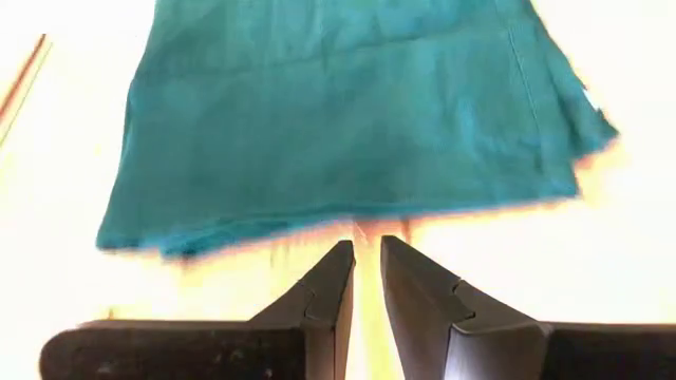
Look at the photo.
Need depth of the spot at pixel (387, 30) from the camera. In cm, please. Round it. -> I'd say 22 centimeters.
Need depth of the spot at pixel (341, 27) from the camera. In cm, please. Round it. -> I'd say 23 centimeters.
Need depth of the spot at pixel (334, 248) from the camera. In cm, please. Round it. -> I'd say 9 centimeters.
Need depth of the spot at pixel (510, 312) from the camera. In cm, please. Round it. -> I'd say 6 centimeters.
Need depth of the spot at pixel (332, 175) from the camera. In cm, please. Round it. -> I'd say 18 centimeters.
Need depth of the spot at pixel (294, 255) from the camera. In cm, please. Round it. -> I'd say 17 centimeters.
